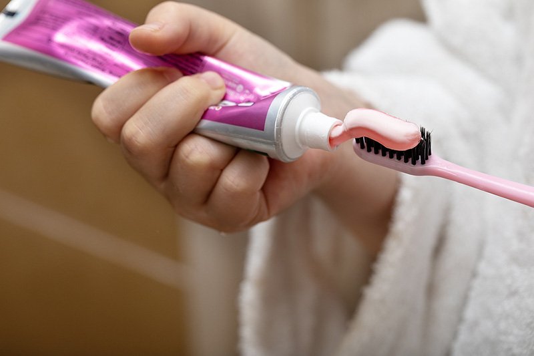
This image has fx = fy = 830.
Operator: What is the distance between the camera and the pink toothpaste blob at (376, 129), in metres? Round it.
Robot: 0.24 m.
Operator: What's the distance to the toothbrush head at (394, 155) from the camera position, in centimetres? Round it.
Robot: 25 cm.
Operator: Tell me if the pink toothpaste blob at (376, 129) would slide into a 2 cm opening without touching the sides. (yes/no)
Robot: Yes.
